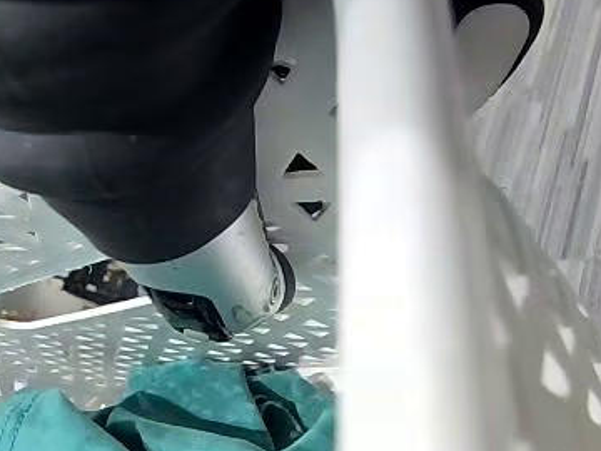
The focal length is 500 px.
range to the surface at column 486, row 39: 0.081 m
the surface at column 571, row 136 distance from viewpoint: 1.060 m
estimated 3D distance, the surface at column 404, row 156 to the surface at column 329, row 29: 0.029 m
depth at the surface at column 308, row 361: 0.175 m
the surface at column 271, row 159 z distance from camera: 0.090 m
